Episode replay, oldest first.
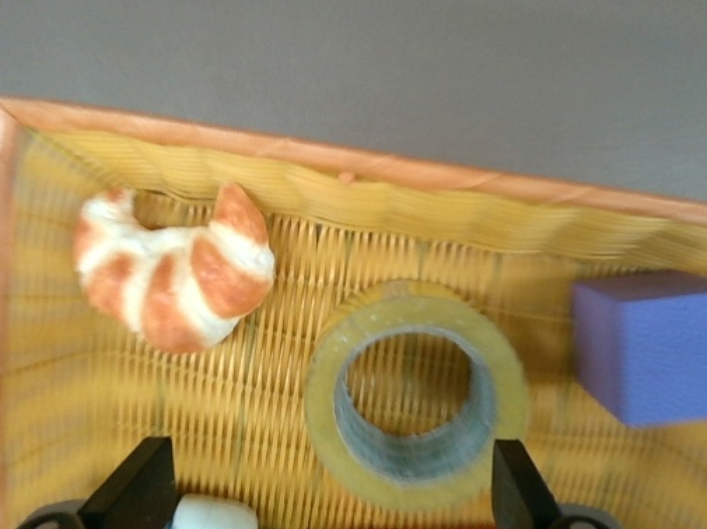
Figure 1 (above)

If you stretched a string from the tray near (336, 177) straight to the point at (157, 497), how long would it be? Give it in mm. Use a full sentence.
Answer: The vector from the tray near (336, 177) to the point at (157, 497) has a length of 156 mm.
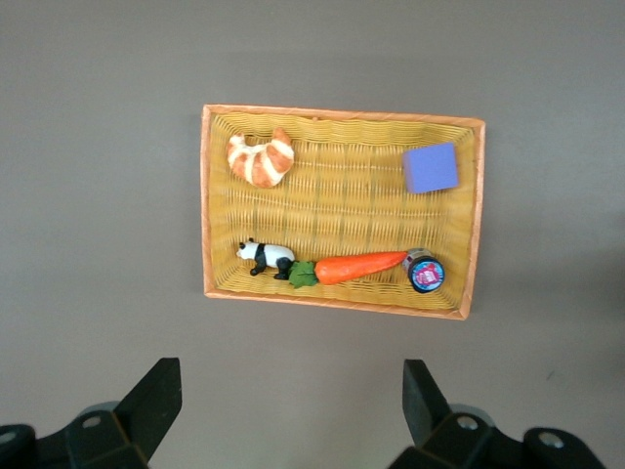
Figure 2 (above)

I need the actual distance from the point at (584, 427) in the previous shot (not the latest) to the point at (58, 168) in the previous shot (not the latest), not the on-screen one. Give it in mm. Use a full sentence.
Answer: Going straight from the point at (584, 427) in the previous shot (not the latest) to the point at (58, 168) in the previous shot (not the latest) covers 317 mm.
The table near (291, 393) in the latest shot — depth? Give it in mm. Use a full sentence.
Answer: The distance between the lens and the table near (291, 393) in the latest shot is 647 mm.
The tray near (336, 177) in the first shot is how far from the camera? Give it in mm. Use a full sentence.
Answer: The z-distance from the camera to the tray near (336, 177) in the first shot is 252 mm.
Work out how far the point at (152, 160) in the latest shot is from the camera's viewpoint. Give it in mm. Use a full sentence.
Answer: The point at (152, 160) in the latest shot appears at a camera distance of 616 mm.
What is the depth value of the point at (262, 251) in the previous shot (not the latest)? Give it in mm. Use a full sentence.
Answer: The point at (262, 251) in the previous shot (not the latest) has a depth from the camera of 271 mm.
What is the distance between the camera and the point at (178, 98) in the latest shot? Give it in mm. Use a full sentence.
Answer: From where the picture was taken, the point at (178, 98) in the latest shot is about 600 mm away.
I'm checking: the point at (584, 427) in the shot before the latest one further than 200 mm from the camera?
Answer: Yes.
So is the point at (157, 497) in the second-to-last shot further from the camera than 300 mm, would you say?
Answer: No.
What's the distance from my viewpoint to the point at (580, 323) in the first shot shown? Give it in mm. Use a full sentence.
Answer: The depth of the point at (580, 323) in the first shot shown is 293 mm.
